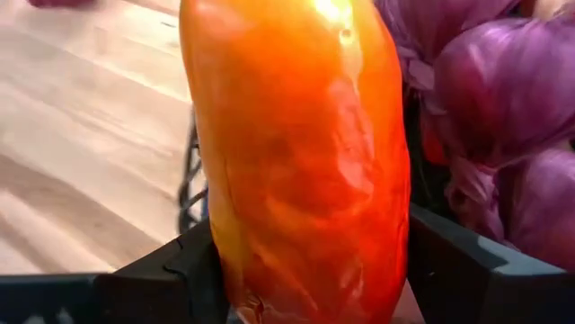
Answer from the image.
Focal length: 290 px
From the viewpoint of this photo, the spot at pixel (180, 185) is 11.3 in away.
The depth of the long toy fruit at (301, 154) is 2.4 in.
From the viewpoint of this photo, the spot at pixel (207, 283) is 2.8 in away.
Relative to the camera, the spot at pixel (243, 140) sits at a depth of 2.5 in.
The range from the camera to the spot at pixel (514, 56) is 4.4 in.
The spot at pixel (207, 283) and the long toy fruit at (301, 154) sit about 1.6 in from each other.
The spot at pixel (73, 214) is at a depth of 12.1 in.
